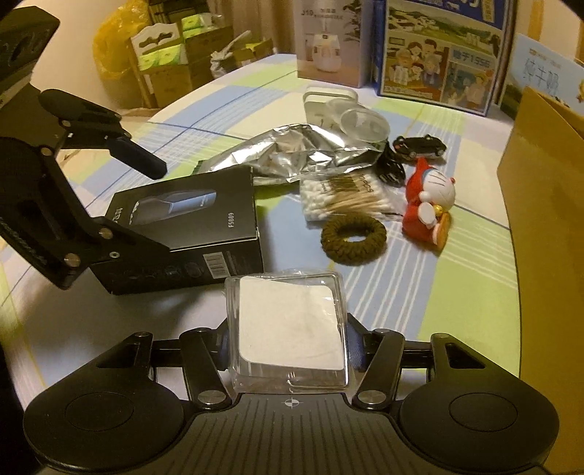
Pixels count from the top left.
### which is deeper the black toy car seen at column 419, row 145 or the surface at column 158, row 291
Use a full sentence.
Of the pair the black toy car seen at column 419, row 145 and the surface at column 158, row 291, the one farther out is the black toy car seen at column 419, row 145.

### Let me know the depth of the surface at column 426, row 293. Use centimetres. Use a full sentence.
Along the camera's viewing axis, the surface at column 426, row 293 is 17.7 centimetres out.

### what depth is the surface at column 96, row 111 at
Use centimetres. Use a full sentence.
The depth at the surface at column 96, row 111 is 15.9 centimetres.

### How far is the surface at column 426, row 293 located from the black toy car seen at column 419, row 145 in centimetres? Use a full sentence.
The vector from the surface at column 426, row 293 to the black toy car seen at column 419, row 145 has a length of 17.7 centimetres.

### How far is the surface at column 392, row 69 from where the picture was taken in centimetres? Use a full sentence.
Measured from the camera, the surface at column 392, row 69 is 35.2 centimetres away.

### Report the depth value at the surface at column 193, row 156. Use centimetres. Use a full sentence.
From where the picture was taken, the surface at column 193, row 156 is about 30.5 centimetres away.

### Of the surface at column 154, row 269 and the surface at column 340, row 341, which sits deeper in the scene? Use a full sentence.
Measured from the camera, the farther of the surface at column 154, row 269 and the surface at column 340, row 341 is the surface at column 154, row 269.

